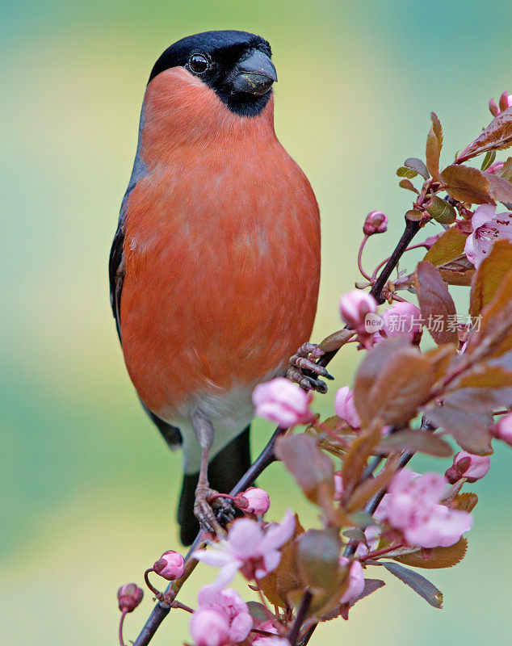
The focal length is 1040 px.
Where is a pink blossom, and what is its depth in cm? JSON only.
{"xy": [249, 549], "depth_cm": 26.6}
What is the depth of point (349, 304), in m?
0.277
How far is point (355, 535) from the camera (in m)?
0.278
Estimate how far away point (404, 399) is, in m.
0.257
